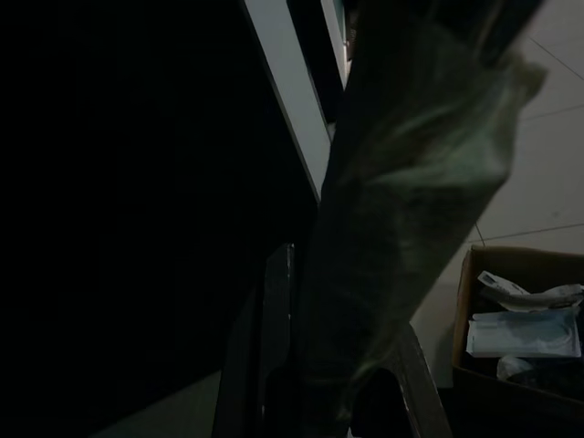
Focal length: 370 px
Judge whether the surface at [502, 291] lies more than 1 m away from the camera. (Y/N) N
